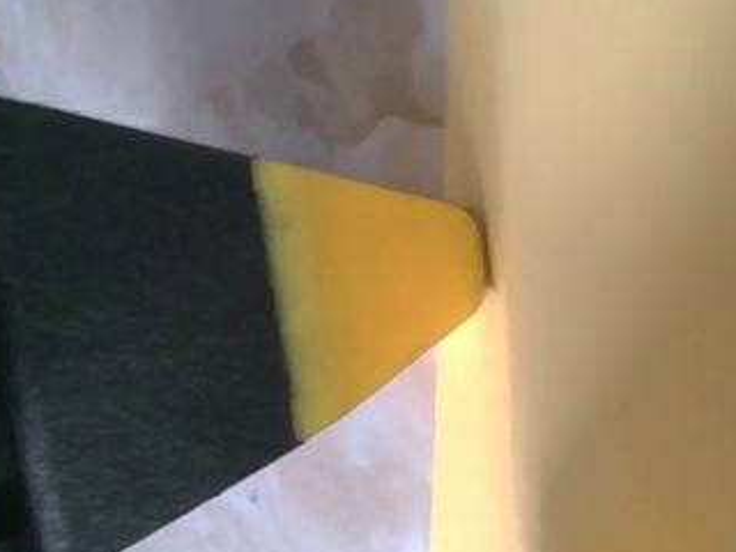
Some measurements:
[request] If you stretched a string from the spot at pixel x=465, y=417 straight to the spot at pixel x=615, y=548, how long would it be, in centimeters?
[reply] 3.4
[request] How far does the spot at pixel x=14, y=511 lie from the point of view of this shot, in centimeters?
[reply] 11.8
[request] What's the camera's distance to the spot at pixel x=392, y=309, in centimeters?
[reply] 12.0
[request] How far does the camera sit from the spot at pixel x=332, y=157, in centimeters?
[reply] 16.8
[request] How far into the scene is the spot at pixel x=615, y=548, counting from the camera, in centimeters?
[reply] 13.2
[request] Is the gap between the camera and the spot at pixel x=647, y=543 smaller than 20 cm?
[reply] Yes
